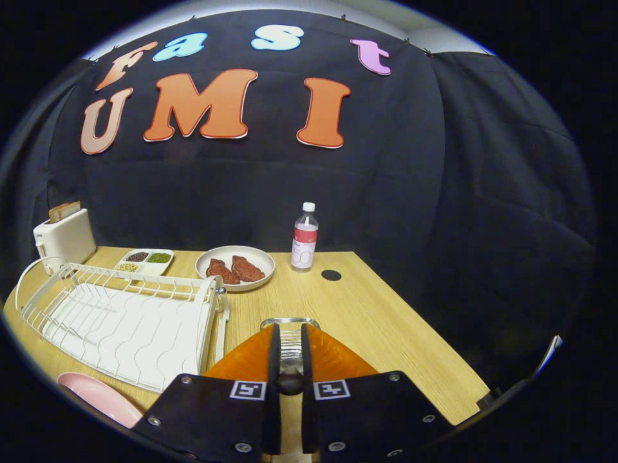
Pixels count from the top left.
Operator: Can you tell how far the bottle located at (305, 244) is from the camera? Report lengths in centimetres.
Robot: approximately 49.4 centimetres
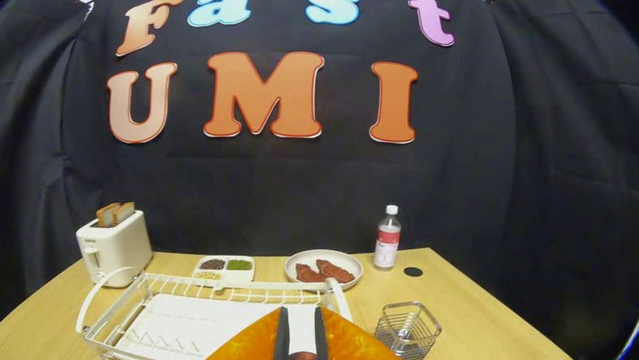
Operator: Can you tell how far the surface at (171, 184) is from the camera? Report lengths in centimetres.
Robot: approximately 73.0 centimetres
